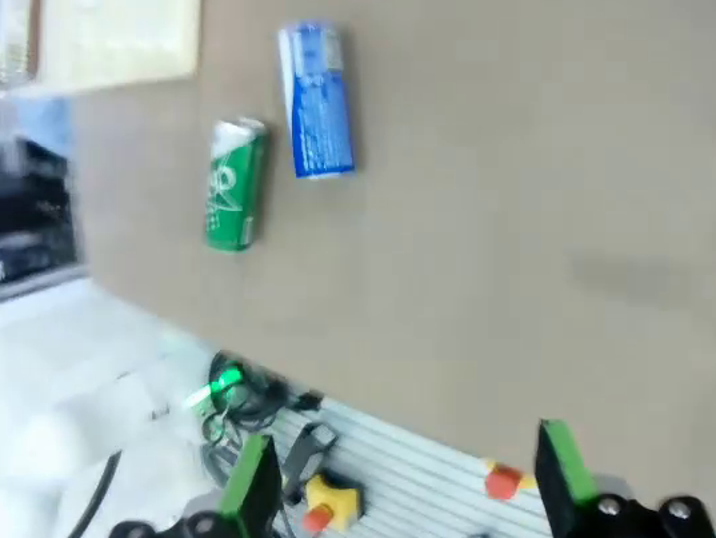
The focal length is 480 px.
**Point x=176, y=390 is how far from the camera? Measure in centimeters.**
about 73.8 cm

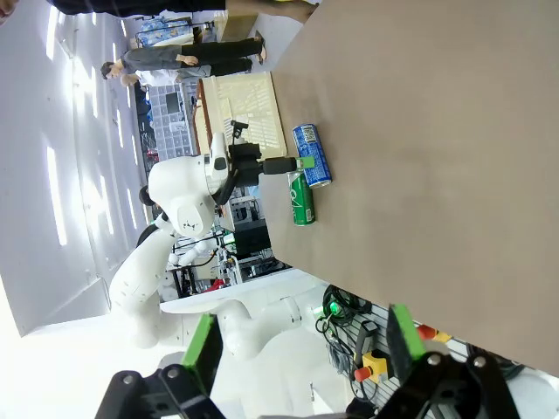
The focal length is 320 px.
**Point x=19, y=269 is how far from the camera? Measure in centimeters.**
about 176.5 cm

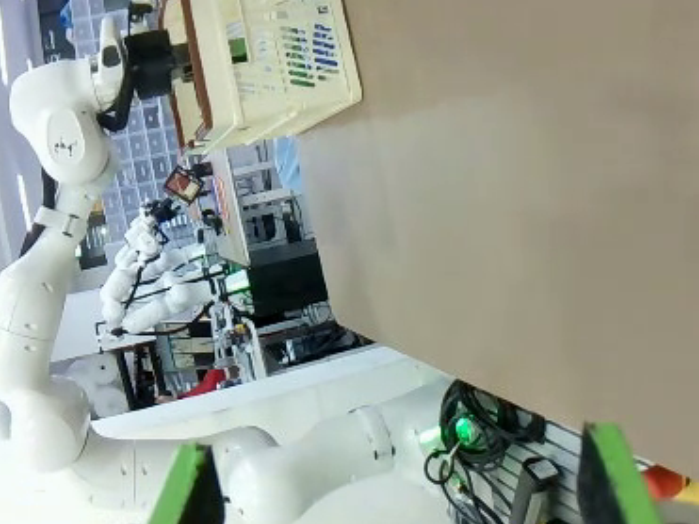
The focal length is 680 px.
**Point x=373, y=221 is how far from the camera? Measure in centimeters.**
about 89.7 cm

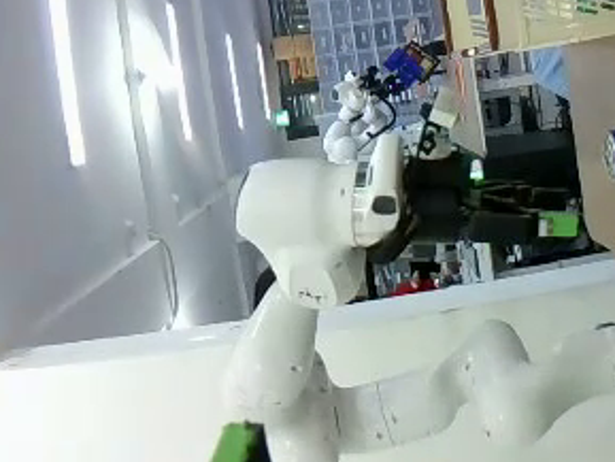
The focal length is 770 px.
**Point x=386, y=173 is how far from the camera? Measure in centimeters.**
about 72.1 cm

